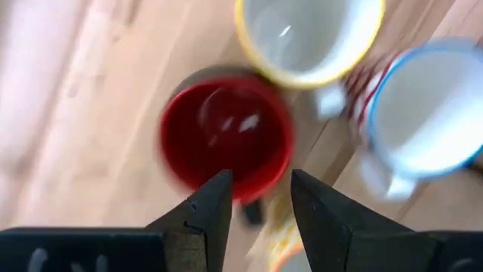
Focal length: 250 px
For the yellow-rimmed mug located at (309, 38), what's the left/right correction for the gripper in inches? No need to be exact.

2 inches right

Identify whether the end effector should move up or down in the wrist image to point at the red-and-white patterned mug located at (426, 106).

up

Current distance from fingertips to the dark red mug located at (226, 136) in inches? No need to be exact.

6 inches

Would you say the red-and-white patterned mug located at (426, 106) is left or right of the gripper?

right

How far does the hand need to go straight ahead to be even with the yellow-rimmed mug located at (309, 38) in inches? No need to be exact.

6 inches

In the direction the gripper is pointing, how far off is the red-and-white patterned mug located at (426, 106) in inches? No need to be exact.

3 inches

